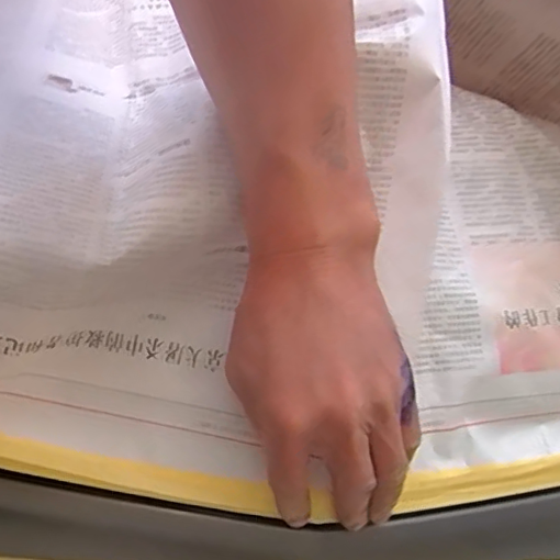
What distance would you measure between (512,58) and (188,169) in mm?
302

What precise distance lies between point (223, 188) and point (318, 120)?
2.48 inches

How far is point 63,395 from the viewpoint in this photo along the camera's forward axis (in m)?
0.331

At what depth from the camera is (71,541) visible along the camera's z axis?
31.5 centimetres

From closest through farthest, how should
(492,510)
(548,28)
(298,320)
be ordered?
(298,320) → (492,510) → (548,28)

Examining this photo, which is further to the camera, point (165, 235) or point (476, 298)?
point (476, 298)

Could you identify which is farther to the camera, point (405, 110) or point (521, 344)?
point (521, 344)

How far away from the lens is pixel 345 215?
0.958 feet

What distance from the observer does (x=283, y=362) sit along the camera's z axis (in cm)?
27.5

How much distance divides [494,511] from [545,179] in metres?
0.225

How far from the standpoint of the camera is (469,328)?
38.8 centimetres

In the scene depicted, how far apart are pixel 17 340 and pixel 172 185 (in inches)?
4.50

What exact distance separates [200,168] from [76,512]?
19.8 centimetres

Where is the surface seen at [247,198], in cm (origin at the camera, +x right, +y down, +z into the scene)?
(-1.7, -3.8, 29.5)

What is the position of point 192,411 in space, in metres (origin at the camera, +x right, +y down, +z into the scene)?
(-0.050, 0.074, 0.337)

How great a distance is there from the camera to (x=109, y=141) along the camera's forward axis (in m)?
0.345

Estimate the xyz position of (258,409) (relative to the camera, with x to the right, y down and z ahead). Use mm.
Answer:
(-11, 61, 286)

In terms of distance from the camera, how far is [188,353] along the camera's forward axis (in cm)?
34.3

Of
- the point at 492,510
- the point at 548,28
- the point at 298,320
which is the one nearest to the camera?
the point at 298,320

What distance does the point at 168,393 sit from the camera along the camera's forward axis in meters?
0.338

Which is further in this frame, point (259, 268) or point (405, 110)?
point (405, 110)

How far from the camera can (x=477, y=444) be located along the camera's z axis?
14.96 inches

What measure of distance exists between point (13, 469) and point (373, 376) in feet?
0.659
